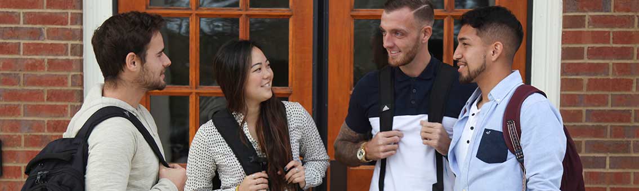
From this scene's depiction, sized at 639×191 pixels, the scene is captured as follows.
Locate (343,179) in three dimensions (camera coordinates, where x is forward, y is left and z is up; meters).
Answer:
(3.56, -0.14, -0.50)

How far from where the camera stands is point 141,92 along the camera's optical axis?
2.15 meters

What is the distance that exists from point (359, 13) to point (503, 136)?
59.3 inches

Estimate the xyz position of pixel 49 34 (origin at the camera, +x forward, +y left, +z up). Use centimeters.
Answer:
(340, 152, 34)

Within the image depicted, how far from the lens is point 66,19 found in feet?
11.1

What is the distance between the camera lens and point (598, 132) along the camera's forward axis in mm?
3359

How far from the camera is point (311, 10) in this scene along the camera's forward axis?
3490mm

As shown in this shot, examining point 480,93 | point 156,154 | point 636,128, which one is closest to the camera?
point 156,154

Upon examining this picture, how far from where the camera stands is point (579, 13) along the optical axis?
10.9ft

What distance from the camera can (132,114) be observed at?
204cm

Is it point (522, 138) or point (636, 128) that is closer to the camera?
point (522, 138)

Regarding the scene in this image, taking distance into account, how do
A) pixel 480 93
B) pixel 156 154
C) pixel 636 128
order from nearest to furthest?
pixel 156 154 < pixel 480 93 < pixel 636 128

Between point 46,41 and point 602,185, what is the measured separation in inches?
127

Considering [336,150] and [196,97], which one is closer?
[336,150]

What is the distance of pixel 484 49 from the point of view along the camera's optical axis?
93.6 inches

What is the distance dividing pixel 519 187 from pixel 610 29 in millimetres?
1622

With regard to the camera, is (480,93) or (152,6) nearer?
(480,93)

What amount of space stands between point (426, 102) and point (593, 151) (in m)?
1.32

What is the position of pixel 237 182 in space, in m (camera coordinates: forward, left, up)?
(2.77, 0.37, -0.40)

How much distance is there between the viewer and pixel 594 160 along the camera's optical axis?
3.38m

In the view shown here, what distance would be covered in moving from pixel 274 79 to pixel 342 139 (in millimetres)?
828

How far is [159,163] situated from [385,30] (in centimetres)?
117

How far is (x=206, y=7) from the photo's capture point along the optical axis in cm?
353
